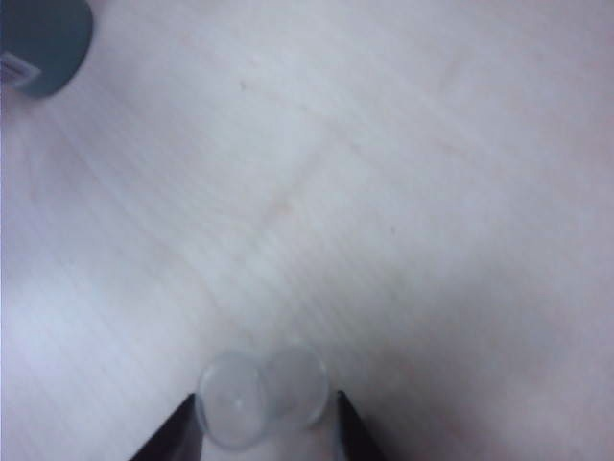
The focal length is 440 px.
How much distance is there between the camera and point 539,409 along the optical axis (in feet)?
0.304

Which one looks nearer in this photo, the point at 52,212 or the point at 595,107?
the point at 595,107

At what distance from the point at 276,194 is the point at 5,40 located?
107mm

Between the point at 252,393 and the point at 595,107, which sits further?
the point at 252,393

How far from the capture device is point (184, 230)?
14.1cm

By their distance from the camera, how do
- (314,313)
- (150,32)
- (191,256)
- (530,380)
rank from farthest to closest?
1. (150,32)
2. (191,256)
3. (314,313)
4. (530,380)

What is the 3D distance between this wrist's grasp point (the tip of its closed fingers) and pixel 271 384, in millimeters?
22

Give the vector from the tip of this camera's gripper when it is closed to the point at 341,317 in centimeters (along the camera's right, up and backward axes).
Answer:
(1.6, 1.4, -1.9)

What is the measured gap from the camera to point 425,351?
0.342 feet

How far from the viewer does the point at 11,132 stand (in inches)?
7.49

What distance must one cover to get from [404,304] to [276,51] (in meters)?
0.088

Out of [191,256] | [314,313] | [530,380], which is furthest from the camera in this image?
[191,256]

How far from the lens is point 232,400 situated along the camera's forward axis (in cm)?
12.2

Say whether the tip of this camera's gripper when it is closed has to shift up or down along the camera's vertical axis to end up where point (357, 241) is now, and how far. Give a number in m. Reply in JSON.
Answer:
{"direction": "up", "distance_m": 0.034}

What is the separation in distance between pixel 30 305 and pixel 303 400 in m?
0.119

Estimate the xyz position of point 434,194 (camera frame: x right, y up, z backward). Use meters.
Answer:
(0.031, 0.009, -0.110)

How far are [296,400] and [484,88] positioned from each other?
0.092 metres

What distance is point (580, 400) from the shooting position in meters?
0.090

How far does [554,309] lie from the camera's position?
0.095m

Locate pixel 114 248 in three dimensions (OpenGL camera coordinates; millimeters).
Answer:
(-69, -7, -153)

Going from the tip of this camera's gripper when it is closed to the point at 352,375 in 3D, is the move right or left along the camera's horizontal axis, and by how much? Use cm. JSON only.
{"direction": "right", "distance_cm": 1.9}

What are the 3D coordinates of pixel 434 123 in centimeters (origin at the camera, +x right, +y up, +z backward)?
(3.1, 2.7, -11.3)

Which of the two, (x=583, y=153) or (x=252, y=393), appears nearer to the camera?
(x=583, y=153)

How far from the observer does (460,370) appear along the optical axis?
0.100m

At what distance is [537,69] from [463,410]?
8.2 cm

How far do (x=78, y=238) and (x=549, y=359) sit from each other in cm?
15.5

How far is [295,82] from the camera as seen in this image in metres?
0.133
